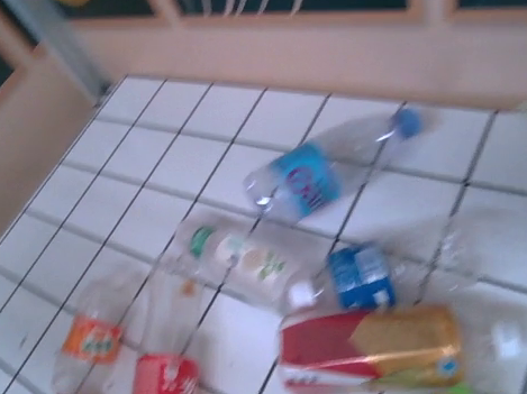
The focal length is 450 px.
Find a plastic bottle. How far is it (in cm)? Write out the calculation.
Pixel: (90, 345)
Opposite edges: (71, 327), (119, 345)
Size in the image = √((119 − 71)² + (345 − 327)²) = 51 px
Actual size ≈ 5.5 cm
Distance from the camera = focal length × actual size / size in the image = 450 × 5.5 / 51 = 48.5 cm
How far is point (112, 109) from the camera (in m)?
0.756
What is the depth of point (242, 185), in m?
0.562
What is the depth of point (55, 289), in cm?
59.5
